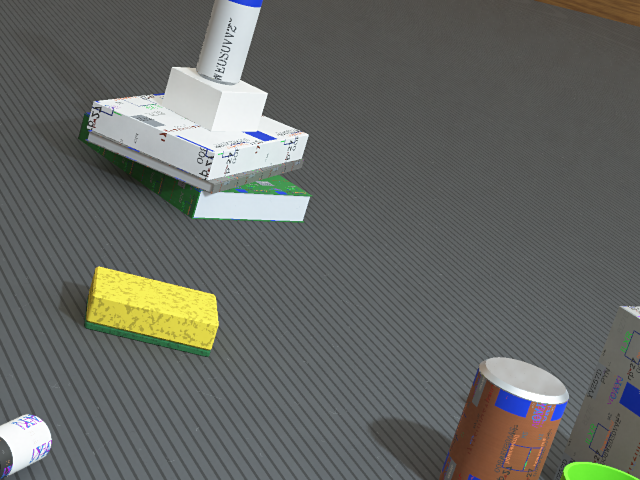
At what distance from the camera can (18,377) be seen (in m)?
1.192

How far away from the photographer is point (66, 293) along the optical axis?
4.544ft

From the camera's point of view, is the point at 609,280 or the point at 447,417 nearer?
the point at 447,417

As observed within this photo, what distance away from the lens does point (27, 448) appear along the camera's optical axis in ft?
3.398

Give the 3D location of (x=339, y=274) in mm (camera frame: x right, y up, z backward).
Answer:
(21, -38, -1671)

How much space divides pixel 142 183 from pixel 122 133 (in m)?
0.072

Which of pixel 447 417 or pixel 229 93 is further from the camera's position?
pixel 229 93

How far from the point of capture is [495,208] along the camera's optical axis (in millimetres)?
2162

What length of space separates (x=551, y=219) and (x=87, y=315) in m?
1.032

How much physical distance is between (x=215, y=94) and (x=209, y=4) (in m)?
1.331

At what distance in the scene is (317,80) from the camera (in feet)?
8.690

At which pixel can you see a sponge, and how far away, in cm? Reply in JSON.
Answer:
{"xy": [151, 312], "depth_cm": 132.2}

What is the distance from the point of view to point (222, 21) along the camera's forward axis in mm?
1761

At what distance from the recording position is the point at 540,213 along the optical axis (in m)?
2.214

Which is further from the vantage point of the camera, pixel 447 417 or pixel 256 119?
pixel 256 119

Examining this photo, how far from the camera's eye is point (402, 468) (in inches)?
48.98

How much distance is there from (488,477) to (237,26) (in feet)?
2.455

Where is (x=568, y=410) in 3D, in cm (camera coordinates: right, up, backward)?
(24.0, -16.5, -148.4)
